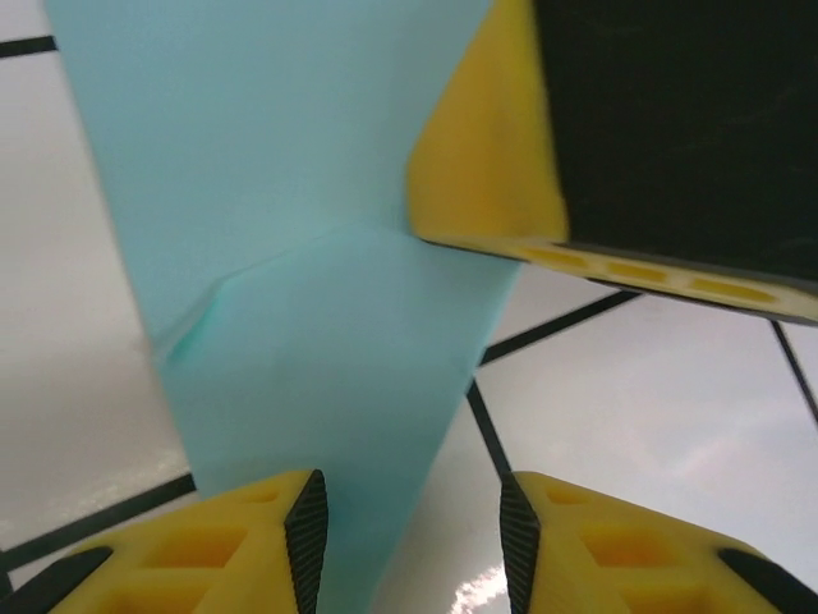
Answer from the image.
Input: camera image wise should i go up or down to be aiming at the paper at x=281, y=257
Format: JSON
Output: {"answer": "up"}
Input: Left or right: which way must the jaws travel to line up with the paper at x=281, y=257? Format: JSON
Output: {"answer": "left"}
Input: How much does the wrist need to advance for the fingertips to be even with the paper at x=281, y=257 in inches? Format: JSON
Output: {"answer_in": 1.6}
